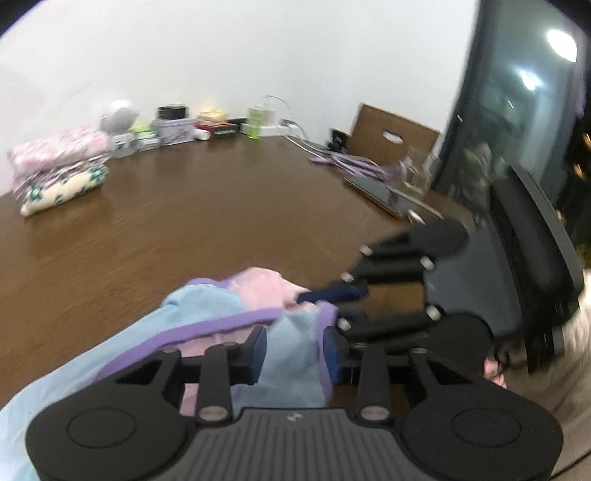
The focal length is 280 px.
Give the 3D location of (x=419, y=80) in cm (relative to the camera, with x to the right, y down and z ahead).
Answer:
(63.1, -95.5, 107.8)

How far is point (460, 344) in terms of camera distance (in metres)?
0.14

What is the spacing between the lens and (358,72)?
1179 mm

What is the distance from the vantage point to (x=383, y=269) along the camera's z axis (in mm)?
195

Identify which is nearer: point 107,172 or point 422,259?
point 422,259

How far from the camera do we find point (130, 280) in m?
0.22

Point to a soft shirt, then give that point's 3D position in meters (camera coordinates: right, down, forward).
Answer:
(236, 318), at (-0.045, 0.040, 0.200)

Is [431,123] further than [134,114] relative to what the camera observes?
Yes

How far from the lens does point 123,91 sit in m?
0.46

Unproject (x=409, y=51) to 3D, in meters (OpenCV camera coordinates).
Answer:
(0.582, -1.105, 1.007)

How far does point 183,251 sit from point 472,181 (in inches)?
84.74

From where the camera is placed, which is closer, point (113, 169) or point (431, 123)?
point (113, 169)

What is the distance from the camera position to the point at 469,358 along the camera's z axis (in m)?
0.13

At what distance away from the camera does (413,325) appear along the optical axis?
0.16 meters

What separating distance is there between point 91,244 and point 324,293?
0.866ft

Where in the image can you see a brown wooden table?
(185, 207)

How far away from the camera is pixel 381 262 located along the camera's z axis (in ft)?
0.66

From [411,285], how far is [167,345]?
0.880 ft

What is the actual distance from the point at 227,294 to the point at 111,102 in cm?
60.4
